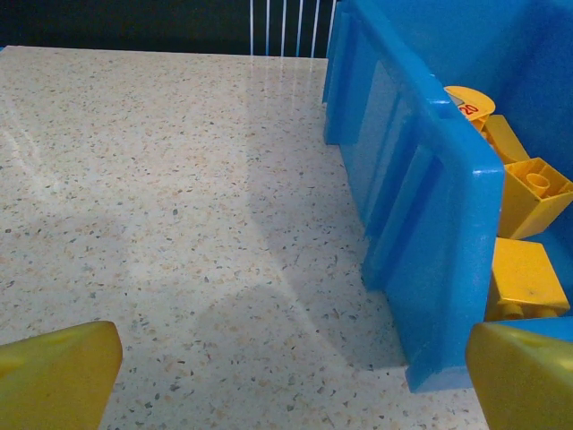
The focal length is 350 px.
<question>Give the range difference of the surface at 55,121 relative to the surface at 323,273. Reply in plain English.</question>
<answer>Something like 0.085 metres.</answer>
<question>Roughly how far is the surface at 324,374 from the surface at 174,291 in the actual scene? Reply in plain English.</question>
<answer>The distance is about 0.090 metres.</answer>
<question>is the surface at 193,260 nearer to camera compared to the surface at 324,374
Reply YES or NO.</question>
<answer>NO</answer>
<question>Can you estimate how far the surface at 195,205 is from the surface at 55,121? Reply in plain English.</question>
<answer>Straight line: 0.160 metres.</answer>
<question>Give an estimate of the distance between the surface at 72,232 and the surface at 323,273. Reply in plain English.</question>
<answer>~0.155 metres</answer>
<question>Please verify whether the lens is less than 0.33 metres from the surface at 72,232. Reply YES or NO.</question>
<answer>YES</answer>
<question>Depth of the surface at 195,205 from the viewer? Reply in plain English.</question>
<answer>About 0.233 metres from the camera.</answer>
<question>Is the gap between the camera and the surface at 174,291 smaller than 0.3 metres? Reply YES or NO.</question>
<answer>YES</answer>
